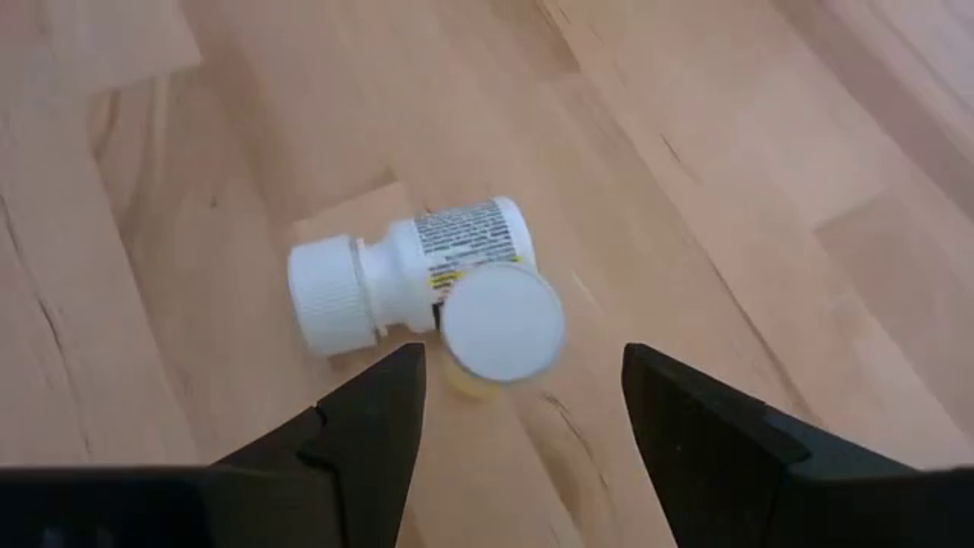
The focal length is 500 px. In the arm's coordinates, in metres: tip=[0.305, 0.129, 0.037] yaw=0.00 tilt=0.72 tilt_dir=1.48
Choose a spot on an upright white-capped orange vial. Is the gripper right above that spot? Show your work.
Upright white-capped orange vial: pixel (499, 323)
Where the gripper would land: (530, 359)
Offset right in the image ≈ -0.008 m
Offset up in the image ≈ 0.006 m
Image right, in the arm's axes = (cos(yaw), sin(yaw)) = (cos(0.00), sin(0.00)) = (1.000, 0.000)
Image up, in the arm's axes = (-sin(yaw), cos(yaw)) = (0.000, 1.000)
Move = offset right × image right + offset up × image up = -0.008 × (1.000, 0.000) + 0.006 × (0.000, 1.000) = (-0.008, 0.006) m
Goal = tip + move = (0.305, 0.129) + (-0.008, 0.006) = (0.297, 0.135) m
Distance to move = √((-0.008)² + 0.006²) = 0.010 m
Lined up (within 0.02 m)? 0.010 < 0.02, so yes
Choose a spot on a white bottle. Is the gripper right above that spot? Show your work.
White bottle: pixel (405, 273)
Where the gripper would land: (530, 359)
Offset right in the image ≈ -0.031 m
Offset up in the image ≈ 0.028 m
Image right, in the arm's axes = (cos(yaw), sin(yaw)) = (cos(0.00), sin(0.00)) = (1.000, 0.000)
Image up, in the arm's axes = (-sin(yaw), cos(yaw)) = (0.000, 1.000)
Move = offset right × image right + offset up × image up = -0.031 × (1.000, 0.000) + 0.028 × (0.000, 1.000) = (-0.031, 0.028) m
Goal = tip + move = (0.305, 0.129) + (-0.031, 0.028) = (0.274, 0.157) m
Distance to move = √((-0.031)² + 0.028²) = 0.042 m
Lined up (within 0.02 m)? 0.042 ≥ 0.02, so no
